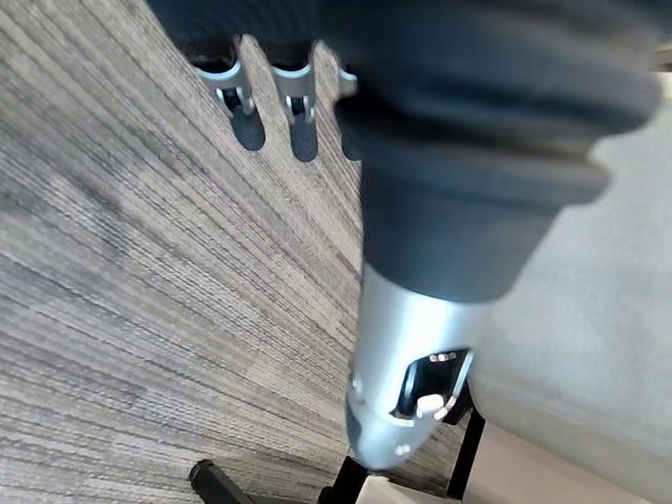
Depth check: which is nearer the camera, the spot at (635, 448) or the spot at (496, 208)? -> The spot at (496, 208)
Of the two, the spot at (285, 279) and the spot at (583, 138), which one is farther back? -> The spot at (285, 279)
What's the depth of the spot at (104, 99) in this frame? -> 30.5 cm
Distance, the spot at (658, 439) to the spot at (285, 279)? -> 62.5 cm
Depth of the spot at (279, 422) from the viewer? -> 51.8 cm
